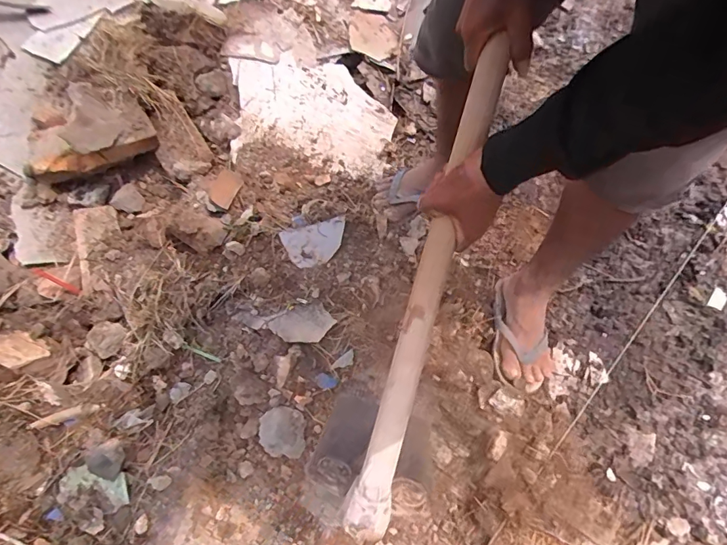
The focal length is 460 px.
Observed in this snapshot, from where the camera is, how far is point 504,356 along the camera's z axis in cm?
92.1

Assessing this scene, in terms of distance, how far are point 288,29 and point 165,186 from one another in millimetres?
553

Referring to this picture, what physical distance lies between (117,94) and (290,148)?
382 mm

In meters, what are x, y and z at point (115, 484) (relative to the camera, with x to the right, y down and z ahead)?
(-0.451, 0.384, 0.823)

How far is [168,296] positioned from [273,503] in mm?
468

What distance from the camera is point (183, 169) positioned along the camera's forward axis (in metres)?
0.97

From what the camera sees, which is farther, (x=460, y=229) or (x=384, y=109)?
(x=384, y=109)

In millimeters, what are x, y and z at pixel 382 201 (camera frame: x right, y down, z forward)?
(45, -170, 1104)

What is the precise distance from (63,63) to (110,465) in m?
0.98

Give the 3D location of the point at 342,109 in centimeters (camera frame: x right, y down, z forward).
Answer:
(-5.5, -42.1, 117.8)

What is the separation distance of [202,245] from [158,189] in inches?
8.08

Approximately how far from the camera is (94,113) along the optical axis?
3.045 ft

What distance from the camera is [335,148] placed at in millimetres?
1144

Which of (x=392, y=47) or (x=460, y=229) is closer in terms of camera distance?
(x=460, y=229)

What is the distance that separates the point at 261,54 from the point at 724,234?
47.71 inches

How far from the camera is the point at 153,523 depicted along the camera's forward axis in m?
0.83

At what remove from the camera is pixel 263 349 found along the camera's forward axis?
0.96 meters

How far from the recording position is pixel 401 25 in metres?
1.40

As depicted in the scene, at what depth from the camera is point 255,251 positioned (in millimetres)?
981

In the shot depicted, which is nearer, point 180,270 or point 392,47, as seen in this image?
point 180,270

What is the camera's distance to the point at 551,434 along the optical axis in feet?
2.90

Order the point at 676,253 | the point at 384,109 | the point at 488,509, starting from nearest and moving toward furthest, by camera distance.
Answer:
the point at 488,509 < the point at 676,253 < the point at 384,109

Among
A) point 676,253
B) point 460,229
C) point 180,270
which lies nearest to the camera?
point 460,229
